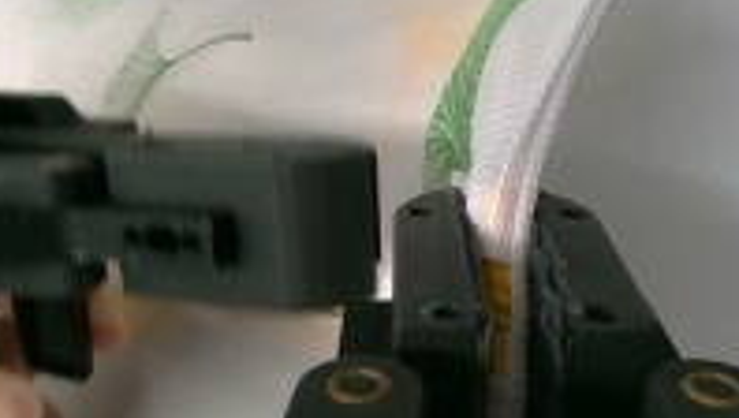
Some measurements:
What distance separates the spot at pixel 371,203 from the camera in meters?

I'd estimate 0.128 m.

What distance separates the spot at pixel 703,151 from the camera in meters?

I'd estimate 0.149 m.

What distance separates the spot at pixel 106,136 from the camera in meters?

I'd estimate 0.162 m.

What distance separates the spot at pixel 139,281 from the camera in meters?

I'd estimate 0.131 m.

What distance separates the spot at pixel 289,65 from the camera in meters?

I'd estimate 0.223 m.

